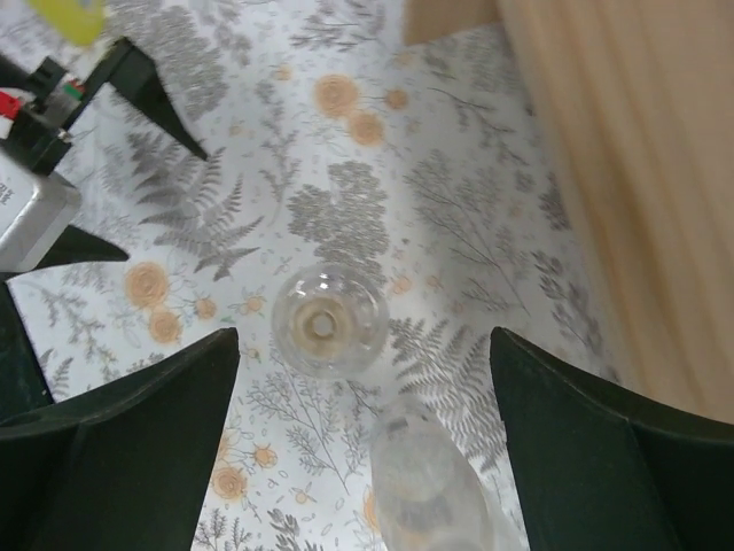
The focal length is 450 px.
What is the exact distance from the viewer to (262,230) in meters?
0.40

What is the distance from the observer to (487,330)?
1.291ft

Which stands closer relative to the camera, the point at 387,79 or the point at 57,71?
the point at 57,71

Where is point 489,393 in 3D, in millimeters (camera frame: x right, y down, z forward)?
(106, 98, 391)

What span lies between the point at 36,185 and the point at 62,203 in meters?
0.01

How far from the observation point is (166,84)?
0.40 meters

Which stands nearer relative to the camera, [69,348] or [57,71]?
[57,71]

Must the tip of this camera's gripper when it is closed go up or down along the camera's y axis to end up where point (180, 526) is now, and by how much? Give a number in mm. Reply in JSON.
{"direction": "down", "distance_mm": 38}

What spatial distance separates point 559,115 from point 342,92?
0.26 m

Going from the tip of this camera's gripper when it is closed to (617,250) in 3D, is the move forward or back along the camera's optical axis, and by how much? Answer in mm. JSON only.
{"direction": "forward", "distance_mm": 33}

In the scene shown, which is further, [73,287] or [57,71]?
[73,287]

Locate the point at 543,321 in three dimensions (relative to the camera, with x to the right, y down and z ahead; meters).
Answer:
(0.154, 0.036, 0.393)

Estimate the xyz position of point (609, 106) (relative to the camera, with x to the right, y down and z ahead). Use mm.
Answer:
(100, -72, 185)

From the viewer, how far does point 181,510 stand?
0.341ft

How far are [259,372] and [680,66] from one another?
350mm

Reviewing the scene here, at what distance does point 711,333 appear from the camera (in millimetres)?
180

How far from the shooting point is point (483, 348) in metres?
0.39

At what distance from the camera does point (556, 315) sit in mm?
394

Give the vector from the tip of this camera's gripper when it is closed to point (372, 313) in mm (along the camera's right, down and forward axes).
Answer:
(5, 10, 245)

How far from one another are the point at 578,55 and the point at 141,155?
0.36 meters

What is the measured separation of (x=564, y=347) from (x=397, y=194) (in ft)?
0.65

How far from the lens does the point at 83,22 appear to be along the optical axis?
387 mm

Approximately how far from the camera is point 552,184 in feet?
1.31

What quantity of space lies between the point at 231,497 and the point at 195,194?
0.27 meters

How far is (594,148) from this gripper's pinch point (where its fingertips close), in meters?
0.12
